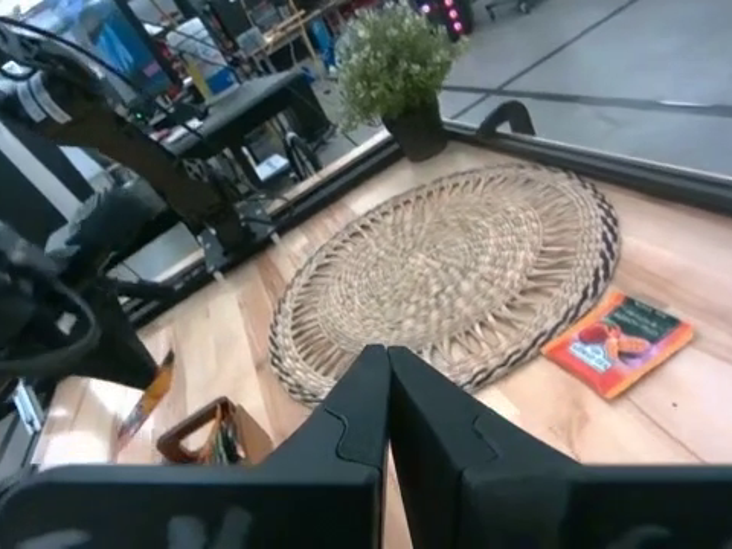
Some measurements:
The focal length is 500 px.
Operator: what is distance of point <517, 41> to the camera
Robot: 4.097 m
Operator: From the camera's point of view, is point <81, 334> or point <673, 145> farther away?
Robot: Point <673, 145>
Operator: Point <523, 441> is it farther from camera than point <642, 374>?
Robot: No
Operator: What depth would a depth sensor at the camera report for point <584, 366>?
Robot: 0.350 m
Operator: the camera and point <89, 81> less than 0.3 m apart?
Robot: No
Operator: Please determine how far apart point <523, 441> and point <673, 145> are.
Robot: 2.591 m
